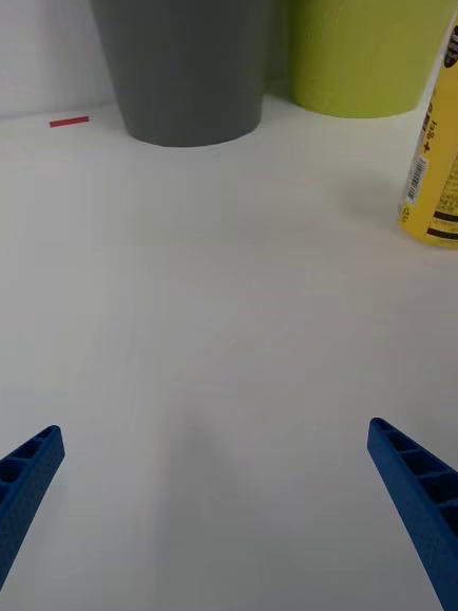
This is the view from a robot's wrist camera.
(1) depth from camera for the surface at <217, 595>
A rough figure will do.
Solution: Around 14 centimetres
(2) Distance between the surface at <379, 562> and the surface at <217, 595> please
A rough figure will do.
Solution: Around 6 centimetres
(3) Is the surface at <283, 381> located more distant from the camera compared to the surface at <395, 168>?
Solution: No
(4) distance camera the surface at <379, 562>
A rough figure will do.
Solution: Around 15 centimetres
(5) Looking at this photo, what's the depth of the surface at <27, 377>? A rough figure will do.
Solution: Around 21 centimetres
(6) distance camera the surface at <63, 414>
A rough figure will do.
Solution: Around 20 centimetres
